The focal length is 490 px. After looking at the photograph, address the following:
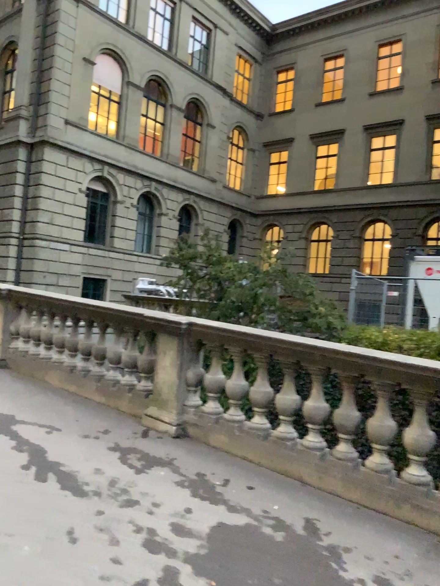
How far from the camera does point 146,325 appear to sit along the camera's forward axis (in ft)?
15.8

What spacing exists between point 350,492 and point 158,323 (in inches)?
87.0

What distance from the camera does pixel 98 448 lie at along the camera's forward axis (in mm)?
3891

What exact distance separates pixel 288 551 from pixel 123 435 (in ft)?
6.39

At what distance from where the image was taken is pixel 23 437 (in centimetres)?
398

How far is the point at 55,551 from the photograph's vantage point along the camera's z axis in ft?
8.21

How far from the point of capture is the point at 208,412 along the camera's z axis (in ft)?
14.0

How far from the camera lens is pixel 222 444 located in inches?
162

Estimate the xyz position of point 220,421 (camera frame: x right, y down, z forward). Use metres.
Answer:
(0.01, 1.16, 4.19)

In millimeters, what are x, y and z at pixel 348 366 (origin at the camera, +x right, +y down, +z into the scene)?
(920, 568, 3480)

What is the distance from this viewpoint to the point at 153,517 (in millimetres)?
2936

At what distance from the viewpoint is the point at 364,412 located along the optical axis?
3467 mm

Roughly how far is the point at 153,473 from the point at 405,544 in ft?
5.62

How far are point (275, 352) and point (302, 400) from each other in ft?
1.39

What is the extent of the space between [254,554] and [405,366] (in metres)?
1.49

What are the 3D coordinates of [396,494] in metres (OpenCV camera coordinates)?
(1.17, 1.38, 3.23)

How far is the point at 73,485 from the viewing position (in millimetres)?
3242
